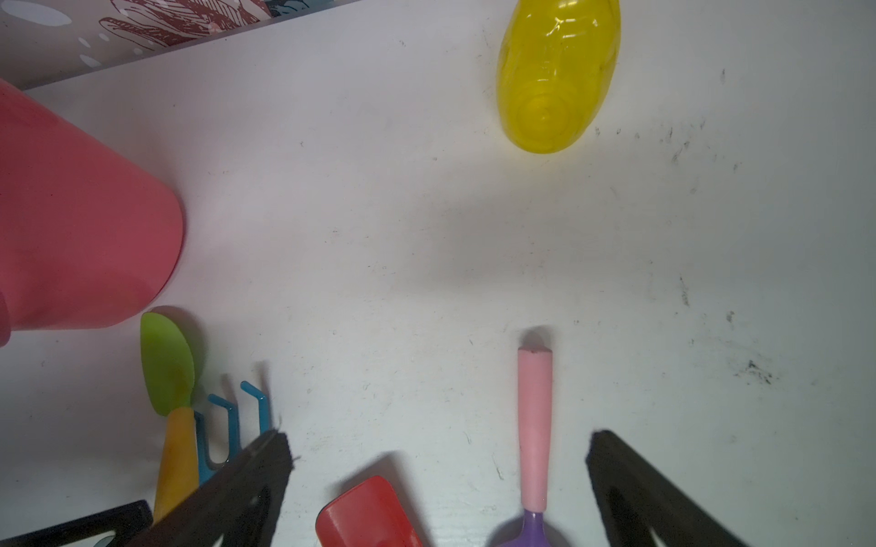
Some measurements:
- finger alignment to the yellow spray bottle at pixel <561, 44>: Right 7.6cm and up 12.1cm.
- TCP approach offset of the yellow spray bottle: 17.3cm.
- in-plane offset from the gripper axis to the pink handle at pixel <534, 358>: Right 6.8cm and down 6.6cm.
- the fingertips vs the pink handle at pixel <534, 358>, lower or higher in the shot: Lower.
